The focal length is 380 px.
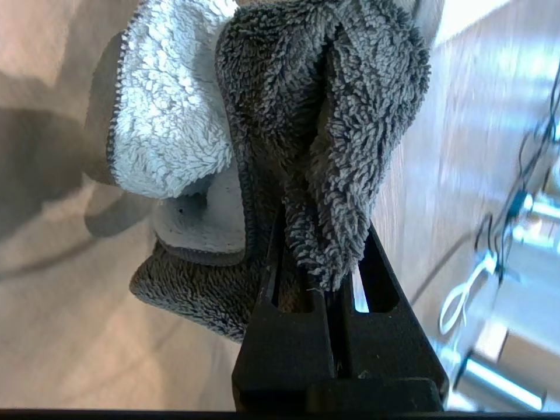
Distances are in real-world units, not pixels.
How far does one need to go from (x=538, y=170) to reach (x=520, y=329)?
673mm

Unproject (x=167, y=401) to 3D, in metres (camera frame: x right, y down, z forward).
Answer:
(-0.108, 0.184, 0.357)

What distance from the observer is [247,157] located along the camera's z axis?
117mm

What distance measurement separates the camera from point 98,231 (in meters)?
0.254

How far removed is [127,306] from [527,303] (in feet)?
5.444

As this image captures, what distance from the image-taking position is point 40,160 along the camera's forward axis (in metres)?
0.213

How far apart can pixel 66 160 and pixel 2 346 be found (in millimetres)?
122

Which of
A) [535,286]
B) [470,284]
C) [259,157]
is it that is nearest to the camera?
[259,157]

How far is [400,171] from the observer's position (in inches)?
21.65

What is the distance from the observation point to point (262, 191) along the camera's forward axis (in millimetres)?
121

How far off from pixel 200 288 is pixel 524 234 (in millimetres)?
1592

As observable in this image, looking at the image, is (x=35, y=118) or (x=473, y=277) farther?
(x=473, y=277)

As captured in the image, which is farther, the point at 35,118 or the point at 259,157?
the point at 35,118

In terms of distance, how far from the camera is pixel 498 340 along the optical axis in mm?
1586

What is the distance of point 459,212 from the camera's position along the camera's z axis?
0.822 m

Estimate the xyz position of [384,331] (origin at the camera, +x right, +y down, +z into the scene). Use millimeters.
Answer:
(22, 26, 79)

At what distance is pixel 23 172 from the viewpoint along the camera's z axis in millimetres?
208

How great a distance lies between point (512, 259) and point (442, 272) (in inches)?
31.13

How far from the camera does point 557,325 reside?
1.407 m

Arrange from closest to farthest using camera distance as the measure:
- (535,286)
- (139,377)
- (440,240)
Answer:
(139,377)
(440,240)
(535,286)

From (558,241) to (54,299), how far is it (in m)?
1.629

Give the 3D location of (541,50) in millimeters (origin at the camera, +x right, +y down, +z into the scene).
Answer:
(644, -394, 909)

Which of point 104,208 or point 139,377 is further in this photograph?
point 139,377
